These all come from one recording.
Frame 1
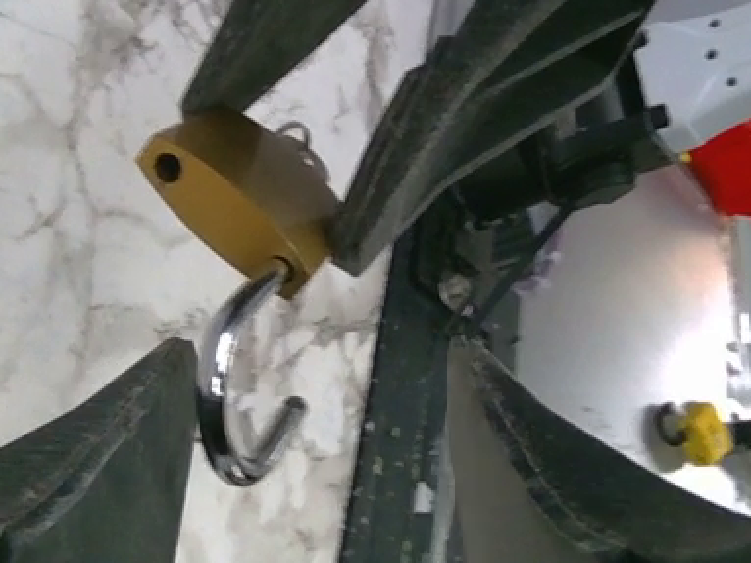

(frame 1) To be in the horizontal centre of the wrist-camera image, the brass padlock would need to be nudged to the right.
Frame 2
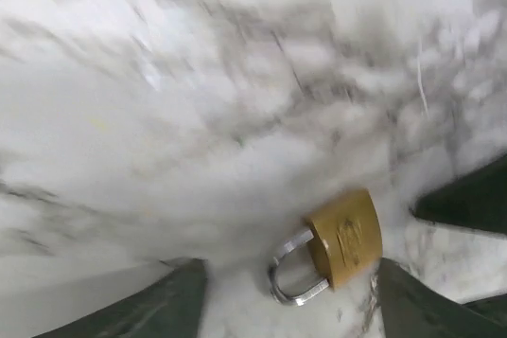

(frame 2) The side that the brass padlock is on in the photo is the right.
